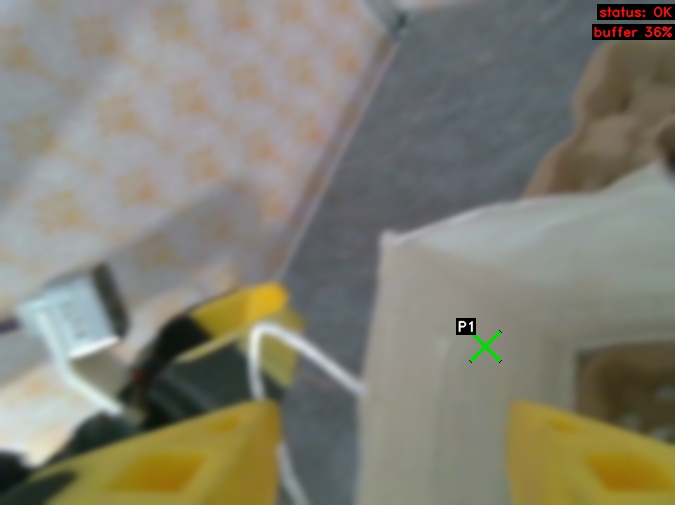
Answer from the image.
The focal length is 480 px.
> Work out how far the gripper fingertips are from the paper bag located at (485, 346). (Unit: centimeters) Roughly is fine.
17
